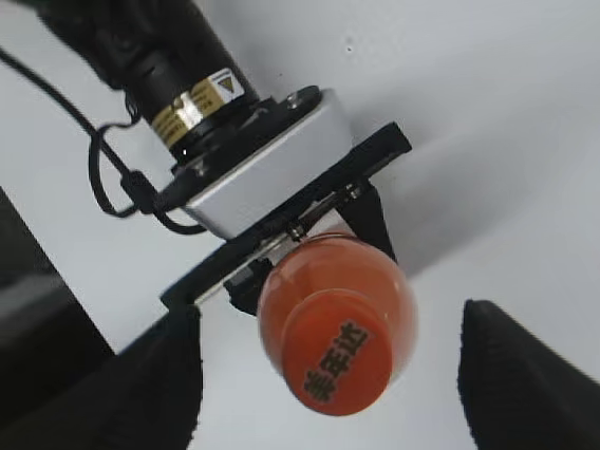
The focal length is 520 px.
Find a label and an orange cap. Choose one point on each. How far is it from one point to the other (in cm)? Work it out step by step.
Label: pixel (214, 92), depth: about 26.1 cm
Orange cap: pixel (336, 349), depth: about 13.8 cm
Difference across the image: about 11.9 cm
Depth difference = 26.1 - 13.8 = 12.3 cm
Distance = sqrt(difference across the image^2 + depth difference^2) = sqrt(11.9^2 + 12.3^2) = 17.1 cm
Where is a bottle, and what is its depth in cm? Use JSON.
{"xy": [336, 303], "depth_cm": 14.1}
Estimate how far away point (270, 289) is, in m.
0.191
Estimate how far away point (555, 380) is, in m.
0.084
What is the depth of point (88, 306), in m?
0.376
